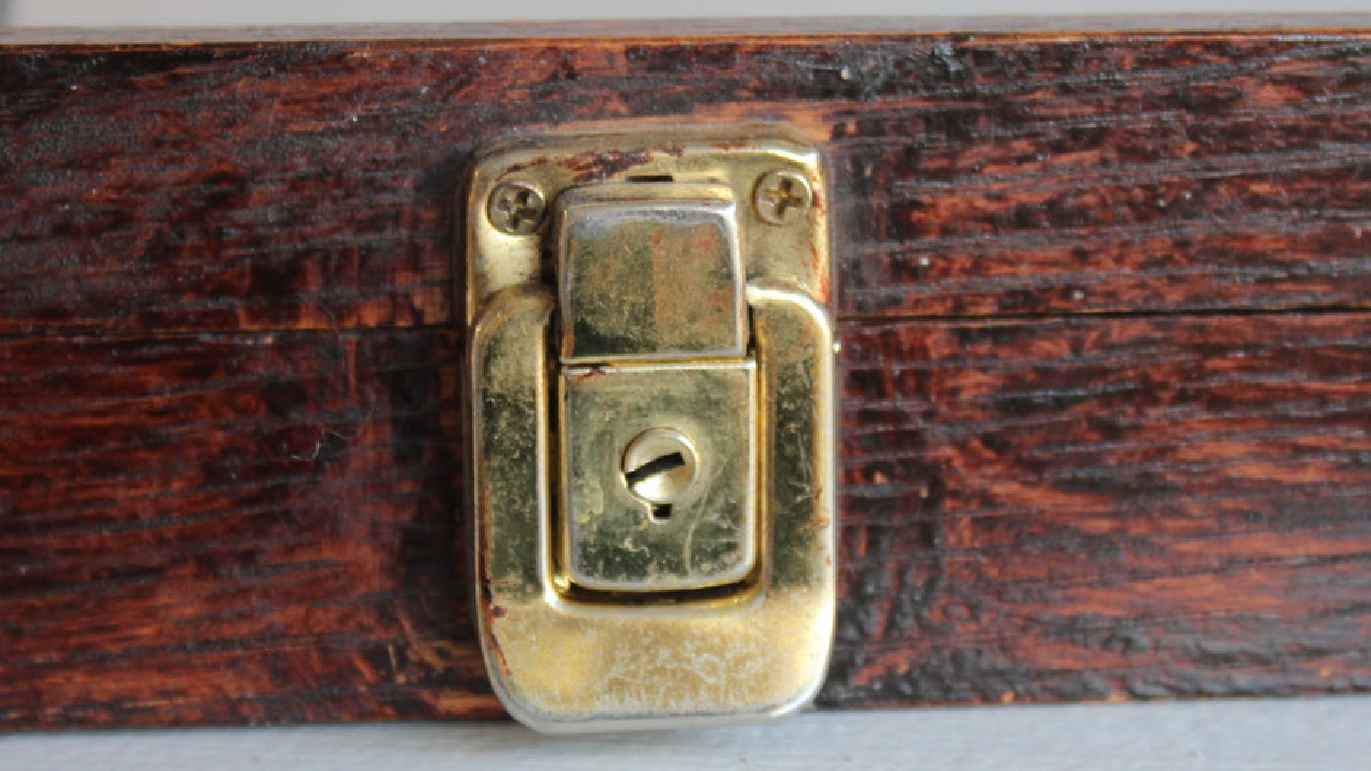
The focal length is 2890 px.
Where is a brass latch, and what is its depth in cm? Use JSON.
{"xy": [653, 429], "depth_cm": 23.6}
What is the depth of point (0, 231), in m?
0.234
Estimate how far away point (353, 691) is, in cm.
24.8
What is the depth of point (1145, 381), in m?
0.244
